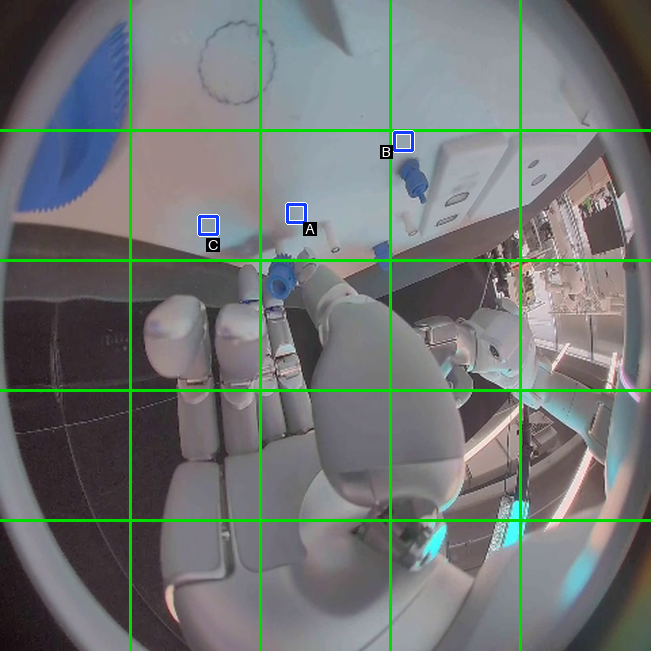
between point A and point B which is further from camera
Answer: point A
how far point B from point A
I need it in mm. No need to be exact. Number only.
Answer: 76
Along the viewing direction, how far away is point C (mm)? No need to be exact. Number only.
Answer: 93
